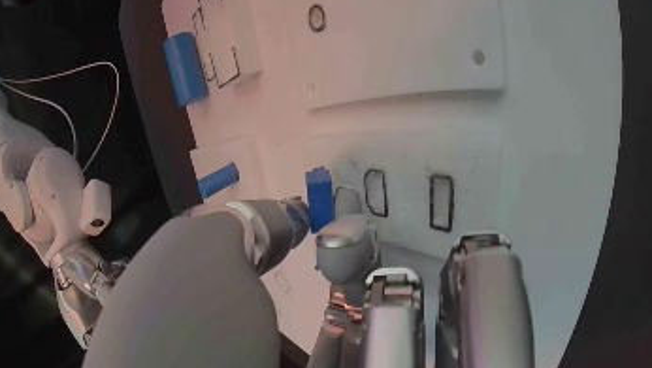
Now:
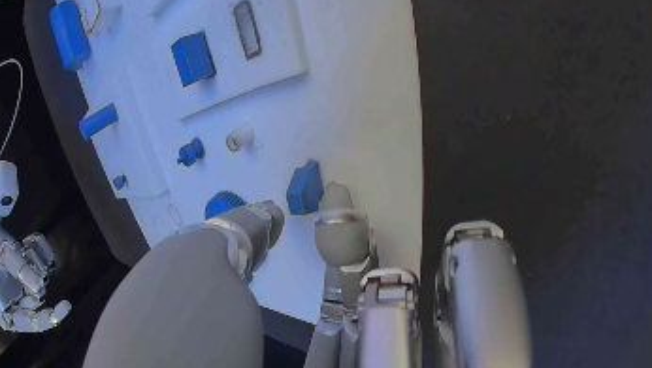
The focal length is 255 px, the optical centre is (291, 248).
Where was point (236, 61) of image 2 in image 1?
[414, 220]
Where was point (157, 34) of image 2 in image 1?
[310, 128]
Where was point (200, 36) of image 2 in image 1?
[379, 176]
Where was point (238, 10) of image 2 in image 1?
[432, 176]
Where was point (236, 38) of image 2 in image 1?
[421, 201]
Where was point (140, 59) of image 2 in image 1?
[279, 138]
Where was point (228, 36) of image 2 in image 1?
[413, 193]
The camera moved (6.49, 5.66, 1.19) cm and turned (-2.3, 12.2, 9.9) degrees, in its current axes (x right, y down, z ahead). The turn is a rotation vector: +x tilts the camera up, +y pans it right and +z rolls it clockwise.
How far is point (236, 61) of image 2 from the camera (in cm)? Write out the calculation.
In image 1: (414, 220)
Lens distortion: too large to triangulate
Depth by eye: about 12.6 cm
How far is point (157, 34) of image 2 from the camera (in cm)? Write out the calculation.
In image 1: (310, 128)
Lens distortion: too large to triangulate
Depth by eye: about 14.8 cm
